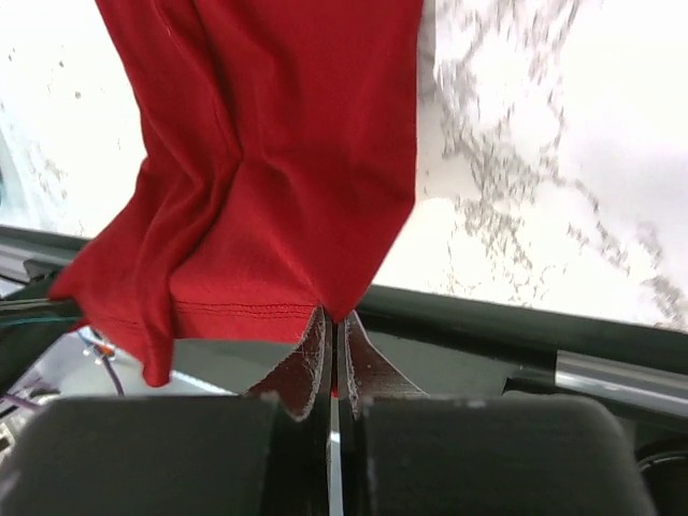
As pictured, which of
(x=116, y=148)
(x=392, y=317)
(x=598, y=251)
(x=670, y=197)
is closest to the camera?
(x=670, y=197)

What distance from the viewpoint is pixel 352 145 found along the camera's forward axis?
0.20 metres

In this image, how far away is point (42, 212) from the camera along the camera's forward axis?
18.96 inches

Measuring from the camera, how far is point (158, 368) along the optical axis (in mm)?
212

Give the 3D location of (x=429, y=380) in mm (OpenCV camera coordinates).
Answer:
(59, 81, 283)

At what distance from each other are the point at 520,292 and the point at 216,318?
157 millimetres

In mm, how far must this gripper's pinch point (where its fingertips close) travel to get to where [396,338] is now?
144

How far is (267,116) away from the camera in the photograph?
220 mm

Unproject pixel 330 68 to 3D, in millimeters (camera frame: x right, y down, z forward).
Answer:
(-5, -92, 202)

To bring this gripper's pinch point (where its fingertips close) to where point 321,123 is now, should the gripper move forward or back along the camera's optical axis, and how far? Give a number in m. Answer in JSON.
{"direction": "forward", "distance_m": 0.061}

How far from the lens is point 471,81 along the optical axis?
191mm

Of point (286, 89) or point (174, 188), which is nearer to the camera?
point (286, 89)

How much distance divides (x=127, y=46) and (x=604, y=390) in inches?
13.59

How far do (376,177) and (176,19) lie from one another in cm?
14.8

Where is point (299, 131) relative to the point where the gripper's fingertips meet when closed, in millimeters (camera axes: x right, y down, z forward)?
(-20, -86, 67)

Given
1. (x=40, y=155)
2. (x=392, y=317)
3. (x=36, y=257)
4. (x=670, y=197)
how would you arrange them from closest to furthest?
(x=670, y=197)
(x=392, y=317)
(x=40, y=155)
(x=36, y=257)

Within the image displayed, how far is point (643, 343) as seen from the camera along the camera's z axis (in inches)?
8.07

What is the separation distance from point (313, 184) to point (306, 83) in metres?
0.05

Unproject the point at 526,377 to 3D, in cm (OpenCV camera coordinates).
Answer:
(10.8, 6.9, 24.4)

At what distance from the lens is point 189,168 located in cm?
24.8

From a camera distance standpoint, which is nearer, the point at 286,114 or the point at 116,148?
the point at 286,114

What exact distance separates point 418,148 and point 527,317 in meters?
0.11

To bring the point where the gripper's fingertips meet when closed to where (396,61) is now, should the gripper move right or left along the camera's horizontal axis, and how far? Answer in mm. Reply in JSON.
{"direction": "right", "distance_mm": 26}

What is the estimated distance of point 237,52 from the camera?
22.5 cm

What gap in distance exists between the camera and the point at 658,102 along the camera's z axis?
161mm

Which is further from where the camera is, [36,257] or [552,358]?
[36,257]

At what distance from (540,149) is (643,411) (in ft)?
0.48
